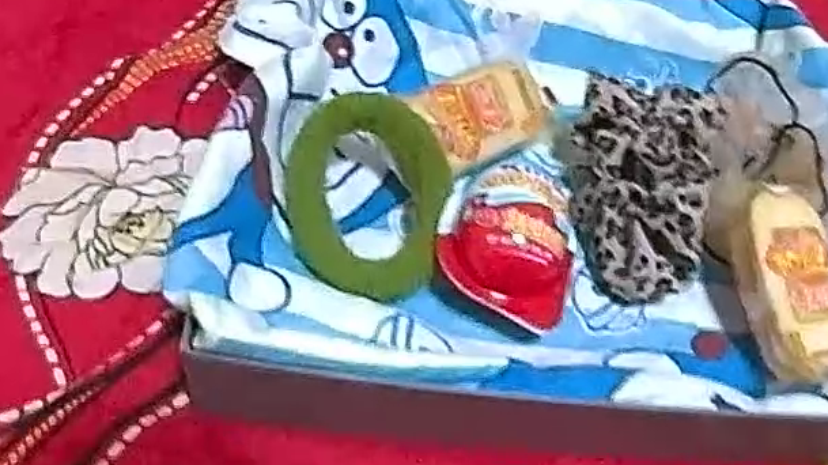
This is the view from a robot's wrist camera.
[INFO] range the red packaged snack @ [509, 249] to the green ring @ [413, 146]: 66mm.
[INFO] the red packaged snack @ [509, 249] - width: 47mm.
